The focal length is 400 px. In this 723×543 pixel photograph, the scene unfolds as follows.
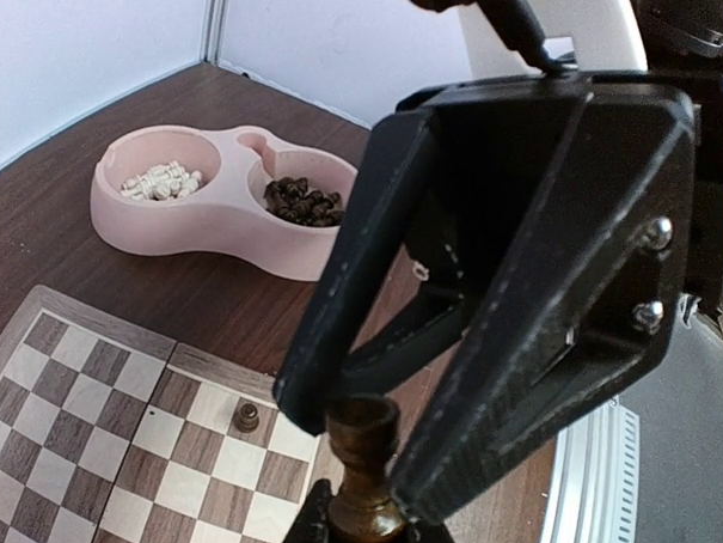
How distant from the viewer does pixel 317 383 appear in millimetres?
79

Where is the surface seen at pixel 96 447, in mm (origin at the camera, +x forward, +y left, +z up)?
(207, 175, -113)

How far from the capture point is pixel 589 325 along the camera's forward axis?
3.27 inches

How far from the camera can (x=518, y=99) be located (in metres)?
0.078

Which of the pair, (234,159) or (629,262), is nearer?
(629,262)

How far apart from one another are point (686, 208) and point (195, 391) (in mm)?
283

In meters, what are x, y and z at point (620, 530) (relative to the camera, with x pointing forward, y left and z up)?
(0.287, -0.261, -0.257)

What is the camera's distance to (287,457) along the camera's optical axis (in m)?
0.248

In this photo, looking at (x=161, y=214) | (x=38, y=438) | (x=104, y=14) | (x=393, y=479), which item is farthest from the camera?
(x=104, y=14)

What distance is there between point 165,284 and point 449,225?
0.304m

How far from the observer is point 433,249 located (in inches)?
4.32

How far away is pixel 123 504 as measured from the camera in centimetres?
19.1

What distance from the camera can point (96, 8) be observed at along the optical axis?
38.9cm

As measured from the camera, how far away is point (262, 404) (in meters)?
0.267

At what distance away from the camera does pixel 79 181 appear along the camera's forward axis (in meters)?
0.375

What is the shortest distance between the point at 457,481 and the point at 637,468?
0.451m

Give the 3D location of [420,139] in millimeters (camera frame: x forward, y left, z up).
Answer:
(92, -14, 31)

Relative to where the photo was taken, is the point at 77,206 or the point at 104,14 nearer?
the point at 77,206

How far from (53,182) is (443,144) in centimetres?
46.5

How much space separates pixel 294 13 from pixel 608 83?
0.668 meters

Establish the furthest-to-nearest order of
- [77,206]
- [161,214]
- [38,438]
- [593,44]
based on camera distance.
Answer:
[77,206] → [161,214] → [38,438] → [593,44]

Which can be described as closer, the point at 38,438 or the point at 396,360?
the point at 396,360

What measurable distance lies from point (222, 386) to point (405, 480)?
0.790 ft
